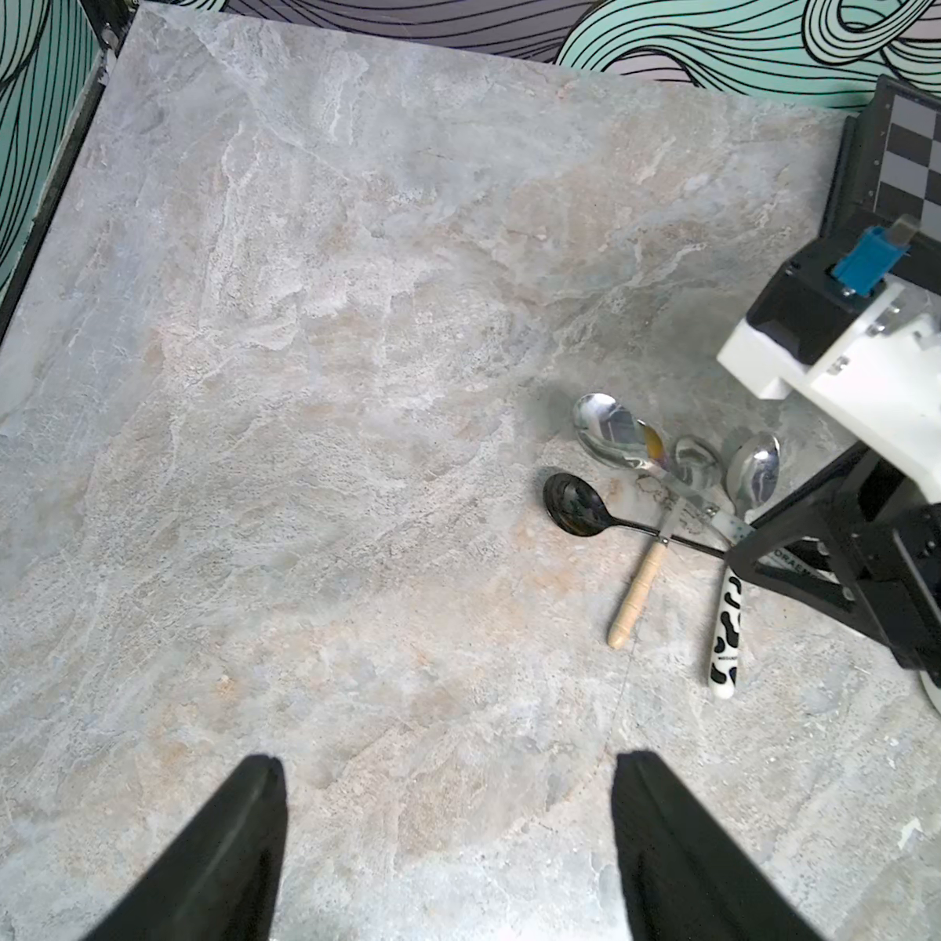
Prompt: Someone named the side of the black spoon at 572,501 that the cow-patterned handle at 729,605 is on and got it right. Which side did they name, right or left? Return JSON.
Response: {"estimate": "right"}

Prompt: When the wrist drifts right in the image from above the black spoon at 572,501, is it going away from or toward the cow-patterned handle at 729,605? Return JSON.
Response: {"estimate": "toward"}

